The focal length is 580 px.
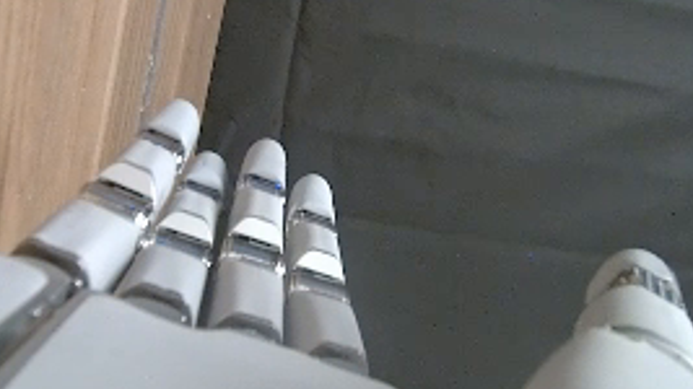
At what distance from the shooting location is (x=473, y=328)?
0.74 meters

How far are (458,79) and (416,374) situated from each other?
1.146 ft

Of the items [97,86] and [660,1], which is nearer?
[97,86]

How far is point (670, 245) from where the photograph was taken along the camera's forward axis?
29.55 inches

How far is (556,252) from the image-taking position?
2.415ft

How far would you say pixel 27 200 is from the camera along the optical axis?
24.6 centimetres

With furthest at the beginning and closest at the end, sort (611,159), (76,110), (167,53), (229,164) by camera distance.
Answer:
(611,159) → (229,164) → (167,53) → (76,110)

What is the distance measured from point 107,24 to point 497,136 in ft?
1.67

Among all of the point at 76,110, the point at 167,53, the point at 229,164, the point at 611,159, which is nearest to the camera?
the point at 76,110

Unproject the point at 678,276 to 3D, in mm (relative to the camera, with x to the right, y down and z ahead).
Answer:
(425, 98, 760)

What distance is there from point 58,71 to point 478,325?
2.008ft

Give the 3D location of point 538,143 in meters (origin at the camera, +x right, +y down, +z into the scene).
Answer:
(0.231, -0.056, 0.709)

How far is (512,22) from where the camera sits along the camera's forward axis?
68.0 cm

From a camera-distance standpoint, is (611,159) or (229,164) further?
(611,159)

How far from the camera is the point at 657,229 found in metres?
0.74

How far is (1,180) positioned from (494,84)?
22.65 inches

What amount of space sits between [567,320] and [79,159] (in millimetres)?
645

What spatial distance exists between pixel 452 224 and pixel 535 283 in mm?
132

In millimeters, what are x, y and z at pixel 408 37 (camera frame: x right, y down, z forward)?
(71, -167, 671)

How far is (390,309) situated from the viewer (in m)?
0.73

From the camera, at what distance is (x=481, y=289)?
28.91 inches

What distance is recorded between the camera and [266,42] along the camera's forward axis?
656 millimetres

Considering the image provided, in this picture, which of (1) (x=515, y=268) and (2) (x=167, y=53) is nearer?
(2) (x=167, y=53)
